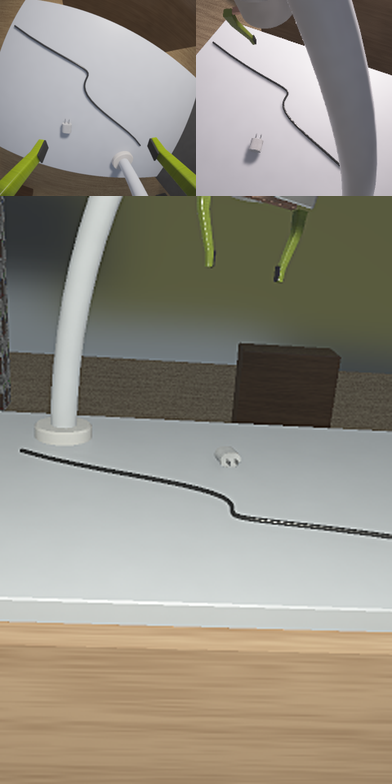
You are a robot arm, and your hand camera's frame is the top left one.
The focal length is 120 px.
Prompt: Looking at this photo, is the point at [63, 129] farther from the camera than the point at [180, 138]?
Response: No.

Prompt: Is the camera more than 480 mm away from the charger seen at [66, 127]?
Response: No.

Prompt: How much distance separates the camera from the point at [31, 108]? A rough figure will do.
Response: 344 mm.

Prompt: What is the Euclidean distance between the charger seen at [66, 127] and the point at [180, 138]? A rough figure will do.
Response: 564 mm.

Prompt: Which lies at the greater depth: the point at [191, 17] or the point at [182, 56]?
Response: The point at [182, 56].

